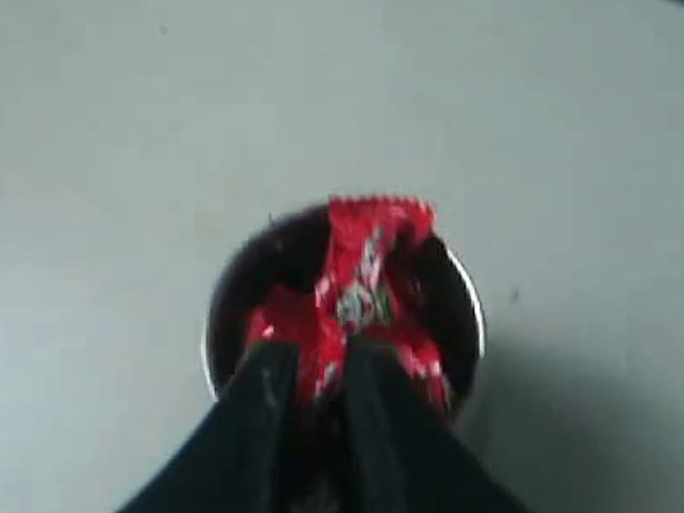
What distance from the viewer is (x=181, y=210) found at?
30.5 cm

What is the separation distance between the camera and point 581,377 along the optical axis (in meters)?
0.265

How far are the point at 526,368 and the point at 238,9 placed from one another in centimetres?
18.9

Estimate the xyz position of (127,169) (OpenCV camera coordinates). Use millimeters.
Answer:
(-82, -33, 315)

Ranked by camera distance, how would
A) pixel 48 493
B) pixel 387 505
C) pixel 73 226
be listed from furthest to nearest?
1. pixel 73 226
2. pixel 48 493
3. pixel 387 505

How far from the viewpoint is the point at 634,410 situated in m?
0.259

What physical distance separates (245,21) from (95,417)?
0.169m

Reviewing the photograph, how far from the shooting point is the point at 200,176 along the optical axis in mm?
311

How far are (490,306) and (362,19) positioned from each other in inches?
5.25

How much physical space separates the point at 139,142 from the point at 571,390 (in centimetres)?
18.1

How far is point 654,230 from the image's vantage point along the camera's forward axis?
28.3 cm

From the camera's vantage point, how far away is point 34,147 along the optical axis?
32.4cm

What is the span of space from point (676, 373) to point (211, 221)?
6.37 inches

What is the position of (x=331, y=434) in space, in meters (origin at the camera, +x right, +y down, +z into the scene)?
(-0.001, 0.024, 0.114)

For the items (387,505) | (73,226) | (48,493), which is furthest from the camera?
(73,226)

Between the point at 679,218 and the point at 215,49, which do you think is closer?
the point at 679,218

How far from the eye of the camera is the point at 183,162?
31.4cm

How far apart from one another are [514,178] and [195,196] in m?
0.117

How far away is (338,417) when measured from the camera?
113 millimetres

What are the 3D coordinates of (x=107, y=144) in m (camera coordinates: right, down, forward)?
(-0.092, -0.044, 0.322)

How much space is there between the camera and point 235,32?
13.36 inches

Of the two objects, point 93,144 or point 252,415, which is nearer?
point 252,415

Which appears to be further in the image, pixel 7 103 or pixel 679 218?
pixel 7 103
